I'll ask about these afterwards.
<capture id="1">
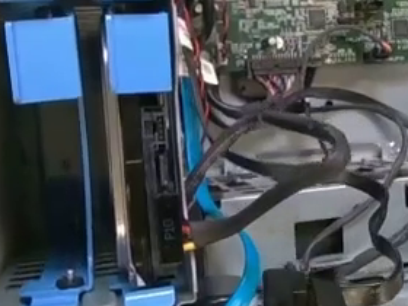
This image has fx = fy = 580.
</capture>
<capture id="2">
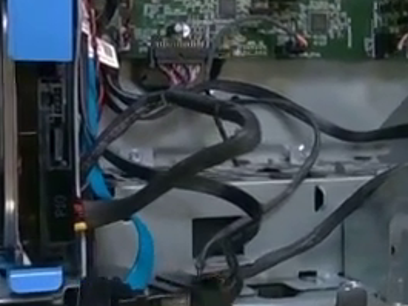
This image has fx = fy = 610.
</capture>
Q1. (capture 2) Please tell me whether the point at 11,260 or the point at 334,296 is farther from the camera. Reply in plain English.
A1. The farther one is the point at 334,296.

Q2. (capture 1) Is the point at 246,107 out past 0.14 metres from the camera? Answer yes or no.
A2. Yes

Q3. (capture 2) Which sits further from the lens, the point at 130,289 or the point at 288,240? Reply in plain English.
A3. The point at 288,240, by depth.

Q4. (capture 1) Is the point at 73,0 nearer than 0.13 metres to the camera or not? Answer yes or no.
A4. No

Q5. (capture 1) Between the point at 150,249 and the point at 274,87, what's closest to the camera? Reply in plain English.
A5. The nearer one is the point at 150,249.

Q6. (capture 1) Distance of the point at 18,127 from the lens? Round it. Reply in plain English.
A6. Looks like 0.31 metres.

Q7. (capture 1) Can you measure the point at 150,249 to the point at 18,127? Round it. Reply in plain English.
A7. Approximately 0.15 metres.

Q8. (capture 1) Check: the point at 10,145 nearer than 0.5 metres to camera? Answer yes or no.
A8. Yes

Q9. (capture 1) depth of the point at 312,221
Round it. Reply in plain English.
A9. I'd say 0.27 metres.

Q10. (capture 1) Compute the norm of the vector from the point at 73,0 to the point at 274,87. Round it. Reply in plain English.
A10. Straight line: 0.17 metres.

